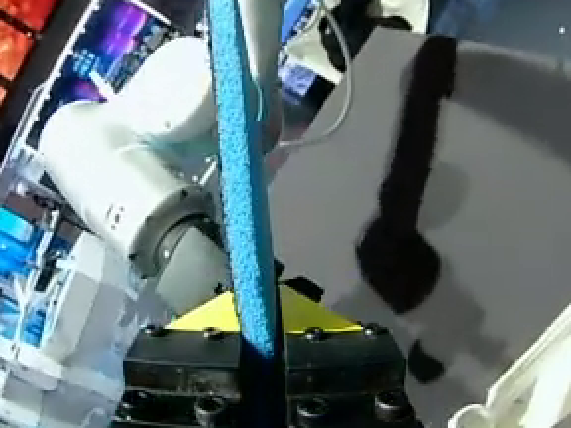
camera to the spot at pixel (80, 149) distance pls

33.7cm.

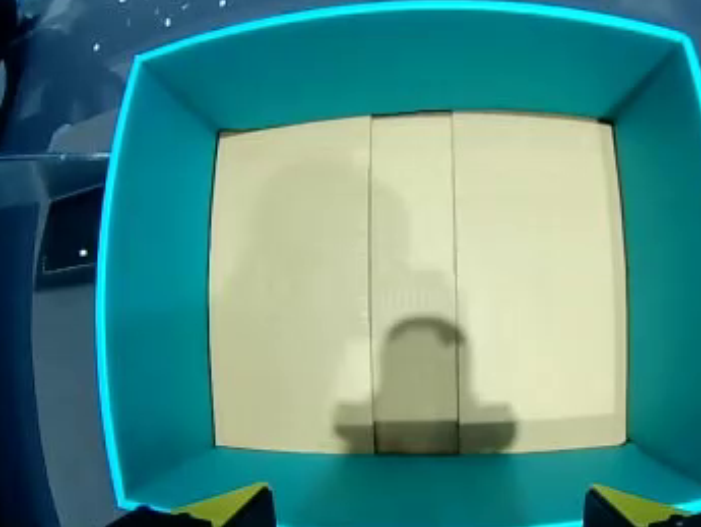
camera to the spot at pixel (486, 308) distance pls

31.8cm.

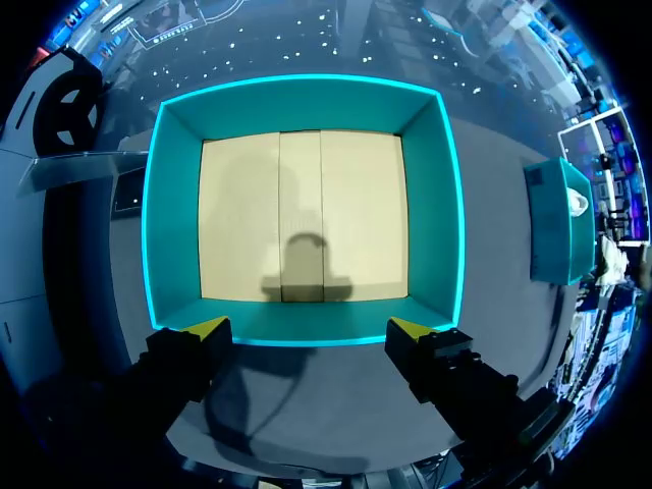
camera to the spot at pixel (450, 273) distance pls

22.1cm.

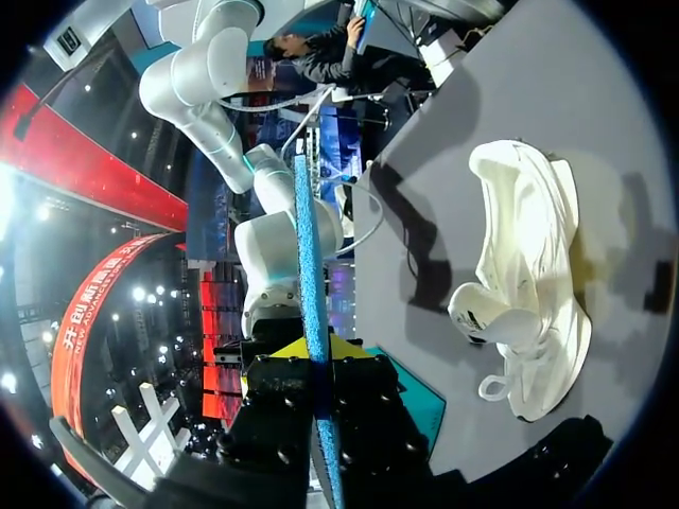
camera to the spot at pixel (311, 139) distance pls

237.7cm.

